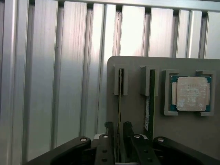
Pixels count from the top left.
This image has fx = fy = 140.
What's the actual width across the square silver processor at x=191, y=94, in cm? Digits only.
3.9
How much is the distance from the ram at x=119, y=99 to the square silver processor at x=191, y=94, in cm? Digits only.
9.2
